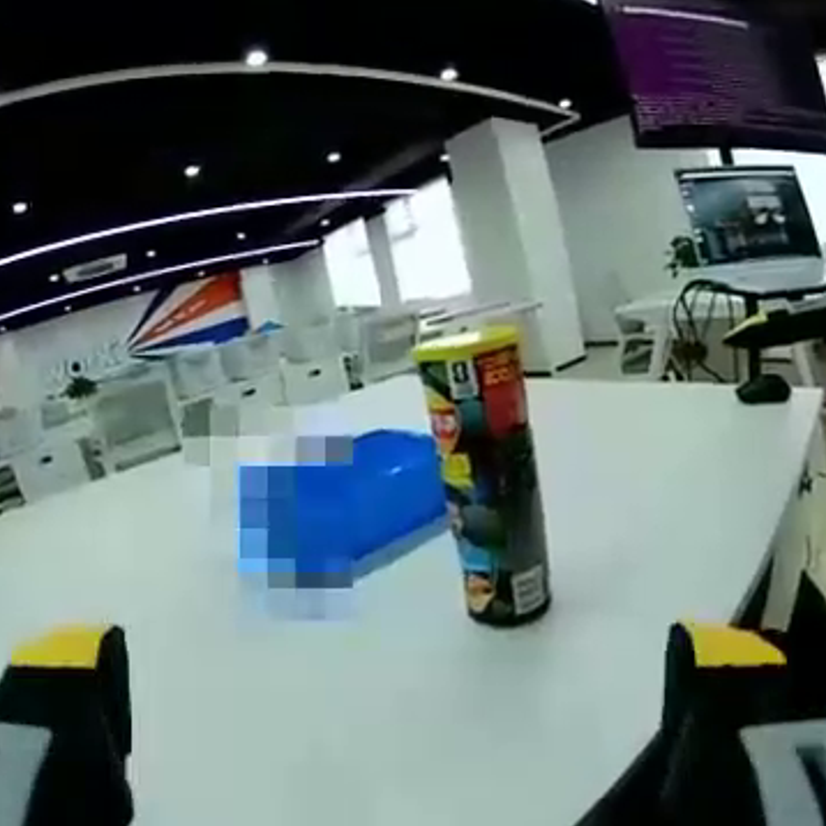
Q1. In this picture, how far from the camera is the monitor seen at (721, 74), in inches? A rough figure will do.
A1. 26 inches.

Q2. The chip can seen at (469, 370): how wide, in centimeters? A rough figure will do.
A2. 6 centimeters.

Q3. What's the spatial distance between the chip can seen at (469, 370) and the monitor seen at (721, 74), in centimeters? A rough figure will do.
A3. 97 centimeters.

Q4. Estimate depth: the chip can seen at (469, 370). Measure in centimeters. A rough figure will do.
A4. 28 centimeters.

